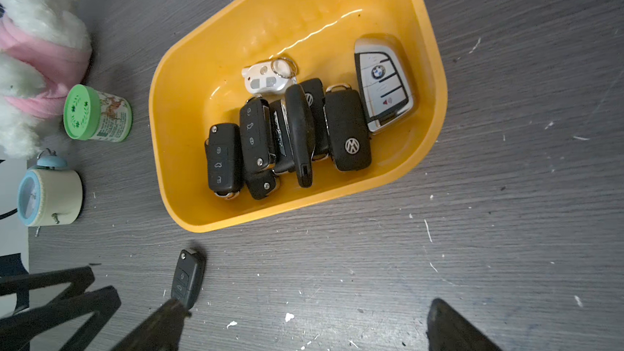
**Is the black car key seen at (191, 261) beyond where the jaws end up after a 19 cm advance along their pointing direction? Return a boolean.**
false

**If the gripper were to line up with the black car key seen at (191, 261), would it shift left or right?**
left

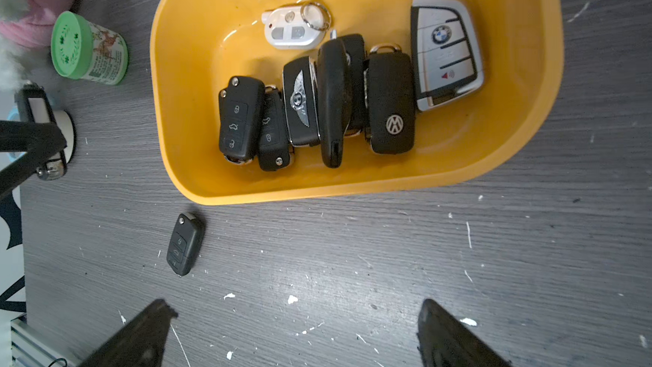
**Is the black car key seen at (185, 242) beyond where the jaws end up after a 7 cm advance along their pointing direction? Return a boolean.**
true

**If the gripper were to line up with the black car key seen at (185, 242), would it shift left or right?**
left

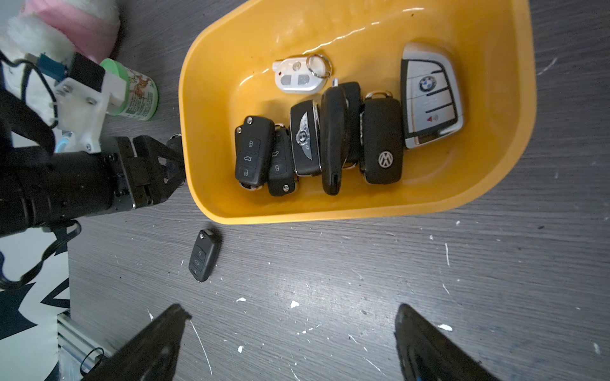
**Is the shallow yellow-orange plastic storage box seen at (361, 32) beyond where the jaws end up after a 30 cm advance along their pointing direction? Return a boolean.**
false

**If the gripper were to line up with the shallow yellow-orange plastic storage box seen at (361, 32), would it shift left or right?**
right

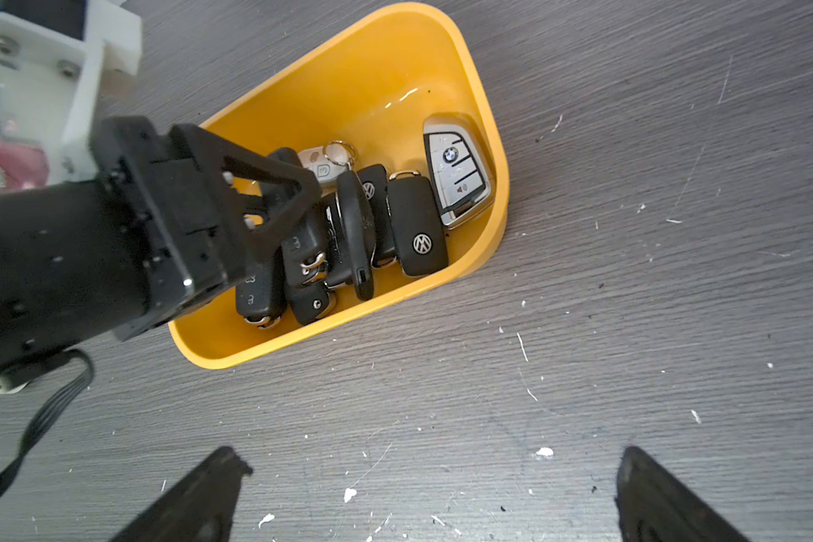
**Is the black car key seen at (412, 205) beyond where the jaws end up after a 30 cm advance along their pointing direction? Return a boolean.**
false

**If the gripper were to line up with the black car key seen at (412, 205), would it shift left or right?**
left

